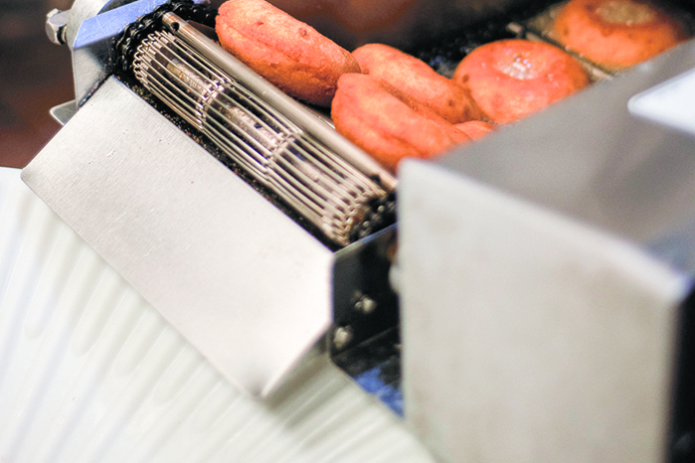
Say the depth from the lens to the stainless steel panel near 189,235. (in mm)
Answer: Its depth is about 747 millimeters.
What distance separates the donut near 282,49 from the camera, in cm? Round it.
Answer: Looks like 82 centimeters.
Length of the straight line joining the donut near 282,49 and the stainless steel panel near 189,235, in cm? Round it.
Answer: Just about 13 centimeters.
